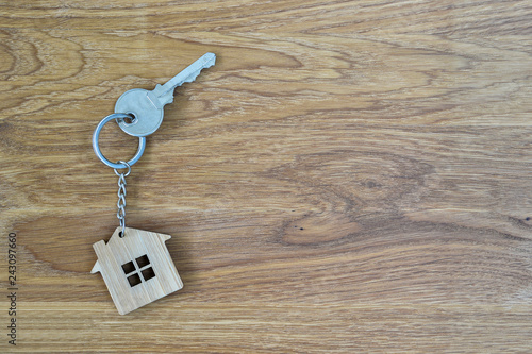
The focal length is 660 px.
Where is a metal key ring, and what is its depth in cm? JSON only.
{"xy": [98, 147], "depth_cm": 28.8}
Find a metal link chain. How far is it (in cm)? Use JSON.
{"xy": [121, 197], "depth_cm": 30.1}
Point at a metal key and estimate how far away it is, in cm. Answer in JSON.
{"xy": [155, 100], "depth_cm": 29.8}
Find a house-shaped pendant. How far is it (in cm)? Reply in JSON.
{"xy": [136, 268], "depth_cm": 29.6}
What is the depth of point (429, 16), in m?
0.307
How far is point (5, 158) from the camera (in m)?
0.299
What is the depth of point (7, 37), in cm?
30.0
